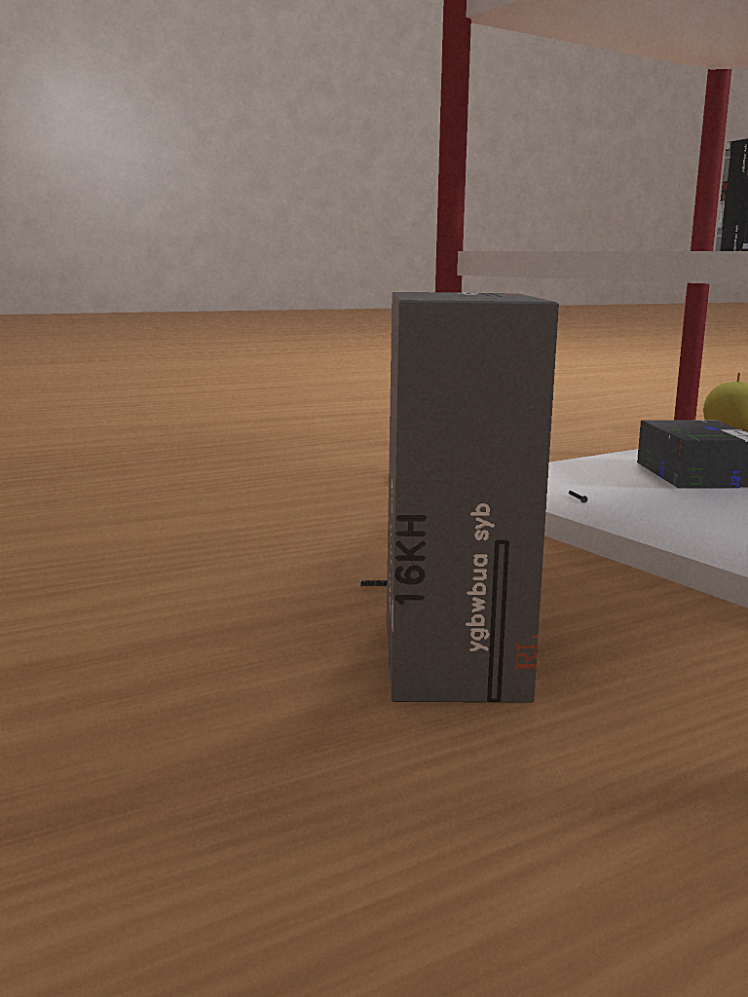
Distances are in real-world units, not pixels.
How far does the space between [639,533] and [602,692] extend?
0.201 m

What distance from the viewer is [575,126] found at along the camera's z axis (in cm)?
383.6

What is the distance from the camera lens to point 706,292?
0.832 metres

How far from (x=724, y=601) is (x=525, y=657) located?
0.603 ft

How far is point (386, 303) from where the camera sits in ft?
11.731

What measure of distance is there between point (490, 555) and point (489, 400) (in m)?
0.064

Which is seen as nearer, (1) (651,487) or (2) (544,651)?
(2) (544,651)

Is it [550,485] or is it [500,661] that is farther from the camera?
[550,485]

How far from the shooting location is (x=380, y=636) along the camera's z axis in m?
0.458

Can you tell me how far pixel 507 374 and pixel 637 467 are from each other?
1.455 feet

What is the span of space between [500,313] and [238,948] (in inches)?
9.20

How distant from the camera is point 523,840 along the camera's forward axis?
0.977 feet

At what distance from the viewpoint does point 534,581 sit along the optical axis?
0.376m

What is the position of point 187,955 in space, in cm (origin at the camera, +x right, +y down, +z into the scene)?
(-5.0, 12.4, 24.7)

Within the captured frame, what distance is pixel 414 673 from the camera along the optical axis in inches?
15.20

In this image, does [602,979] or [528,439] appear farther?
[528,439]

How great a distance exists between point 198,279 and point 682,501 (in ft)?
9.080

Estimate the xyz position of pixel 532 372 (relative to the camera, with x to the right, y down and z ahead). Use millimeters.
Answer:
(61, -49, 354)

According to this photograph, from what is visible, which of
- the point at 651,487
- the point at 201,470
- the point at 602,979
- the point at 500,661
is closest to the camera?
the point at 602,979

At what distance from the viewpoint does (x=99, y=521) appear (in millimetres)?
650

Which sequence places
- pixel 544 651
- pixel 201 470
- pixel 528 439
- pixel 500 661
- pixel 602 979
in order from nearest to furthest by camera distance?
pixel 602 979 < pixel 528 439 < pixel 500 661 < pixel 544 651 < pixel 201 470

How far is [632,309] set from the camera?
376.3 centimetres

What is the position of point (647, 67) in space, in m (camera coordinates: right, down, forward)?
(1.184, -1.868, 3.957)
